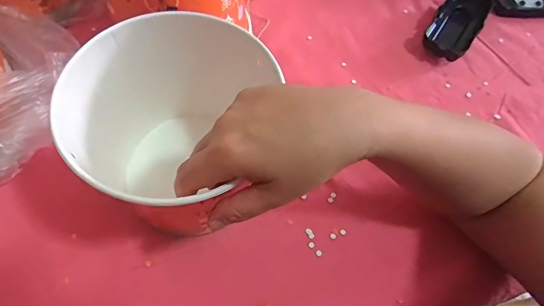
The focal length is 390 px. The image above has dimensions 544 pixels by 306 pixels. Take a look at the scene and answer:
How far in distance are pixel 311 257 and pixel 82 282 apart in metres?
0.21

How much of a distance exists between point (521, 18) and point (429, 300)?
409 mm

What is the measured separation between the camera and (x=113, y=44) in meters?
0.31

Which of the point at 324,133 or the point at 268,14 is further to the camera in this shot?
the point at 268,14

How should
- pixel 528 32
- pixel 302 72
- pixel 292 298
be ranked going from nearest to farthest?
pixel 292 298 < pixel 302 72 < pixel 528 32

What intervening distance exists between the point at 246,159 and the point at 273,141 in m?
0.02

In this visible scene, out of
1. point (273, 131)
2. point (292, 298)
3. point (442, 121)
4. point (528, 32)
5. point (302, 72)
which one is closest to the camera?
point (273, 131)

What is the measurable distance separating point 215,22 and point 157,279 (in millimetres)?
227

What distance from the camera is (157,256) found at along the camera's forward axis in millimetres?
351

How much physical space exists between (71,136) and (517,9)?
0.56 meters

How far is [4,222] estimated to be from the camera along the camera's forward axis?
1.158 feet

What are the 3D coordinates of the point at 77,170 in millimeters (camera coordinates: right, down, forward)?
(-124, 11, 241)

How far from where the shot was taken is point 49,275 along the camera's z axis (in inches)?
13.17

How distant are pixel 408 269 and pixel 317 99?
202mm

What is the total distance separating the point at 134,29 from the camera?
311 millimetres

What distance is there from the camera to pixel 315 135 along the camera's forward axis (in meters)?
0.23

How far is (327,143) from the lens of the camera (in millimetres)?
226

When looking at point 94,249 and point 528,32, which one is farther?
point 528,32

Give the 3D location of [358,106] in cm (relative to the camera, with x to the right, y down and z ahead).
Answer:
(5.1, -2.7, 23.6)

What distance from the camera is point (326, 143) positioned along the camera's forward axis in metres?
0.23

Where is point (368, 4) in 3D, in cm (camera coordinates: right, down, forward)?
(12.6, -19.4, 52.2)

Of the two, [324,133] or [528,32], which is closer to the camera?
[324,133]

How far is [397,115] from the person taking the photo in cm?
25.3
